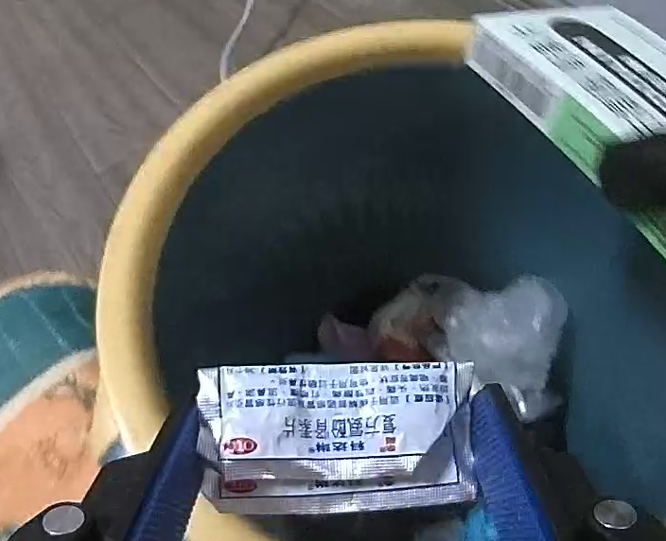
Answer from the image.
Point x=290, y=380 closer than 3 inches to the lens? Nope
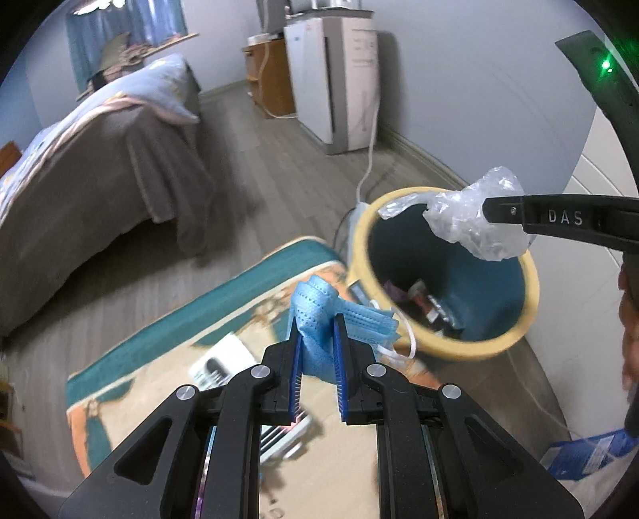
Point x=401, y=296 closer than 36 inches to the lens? Yep
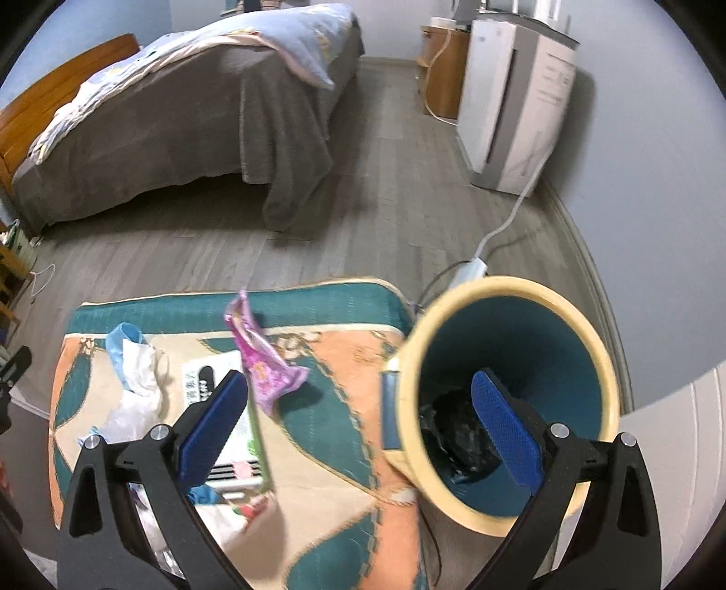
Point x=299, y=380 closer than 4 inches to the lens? Nope
